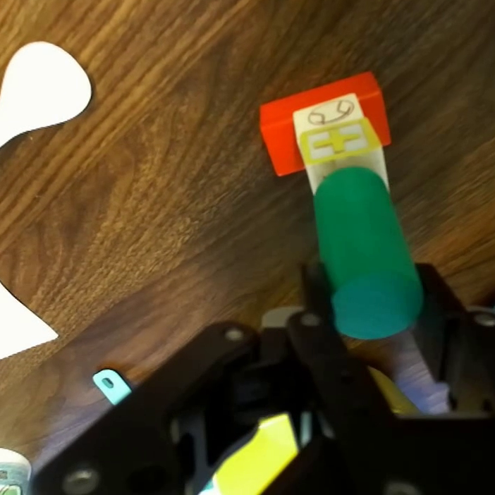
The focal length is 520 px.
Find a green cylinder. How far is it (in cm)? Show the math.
Pixel: (363, 249)
Edge pixels: (323, 262), (405, 243)
Size in the image = √((405 − 323)² + (262 − 243)²) = 84 px
Actual size ≈ 2.7 cm
Depth = focal length × actual size ÷ size in the image = 520 × 2.7 ÷ 84 = 16.7 cm
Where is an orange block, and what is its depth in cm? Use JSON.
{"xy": [276, 113], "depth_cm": 25.7}
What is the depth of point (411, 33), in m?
0.252
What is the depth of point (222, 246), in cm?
33.0
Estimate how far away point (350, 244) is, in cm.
16.2
